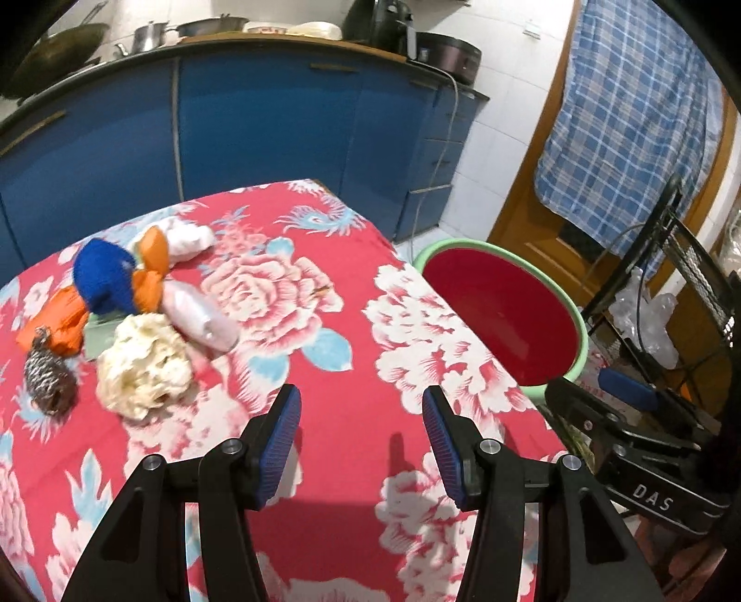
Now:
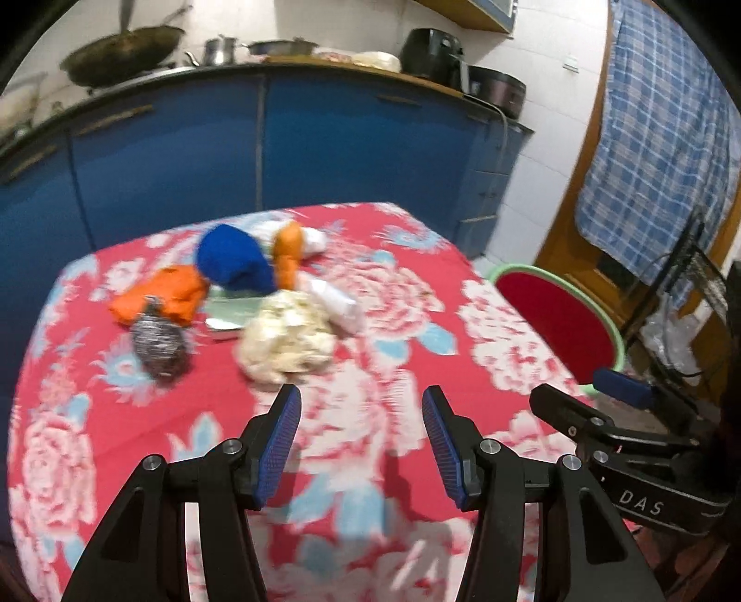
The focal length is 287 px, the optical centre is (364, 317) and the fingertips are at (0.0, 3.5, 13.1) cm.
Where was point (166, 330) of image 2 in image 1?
[45, 367]
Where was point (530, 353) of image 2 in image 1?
[459, 357]
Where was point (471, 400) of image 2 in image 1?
[364, 430]
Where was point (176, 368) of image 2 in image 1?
[63, 404]
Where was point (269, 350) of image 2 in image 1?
[120, 387]
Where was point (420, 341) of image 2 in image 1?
[306, 354]
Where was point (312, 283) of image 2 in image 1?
[176, 295]
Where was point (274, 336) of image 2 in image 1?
[121, 372]
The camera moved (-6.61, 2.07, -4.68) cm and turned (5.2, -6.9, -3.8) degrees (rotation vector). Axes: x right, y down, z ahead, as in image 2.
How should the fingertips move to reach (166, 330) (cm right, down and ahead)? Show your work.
In image 1: (45, 367)
Lens distortion: too large to triangulate
Estimated depth ~ 16.7 cm
Right of the camera ~ -14.0 cm
Down from the camera ~ 0.9 cm
Offset = (right, down, depth) - fingertips = (-14.0, 0.9, 16.7) - (0.0, 3.5, 13.1) = (-14.0, -2.6, 3.6) cm
Between the fingers? no
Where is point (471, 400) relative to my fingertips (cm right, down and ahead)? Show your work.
In image 1: (364, 430)
Lens distortion: too large to triangulate
Estimated depth ~ 20.3 cm
Right of the camera ~ 8.3 cm
Down from the camera ~ 6.4 cm
Offset = (right, down, depth) - fingertips = (8.3, 6.4, 20.3) - (0.0, 3.5, 13.1) = (8.3, 2.9, 7.2) cm
Between the fingers? no
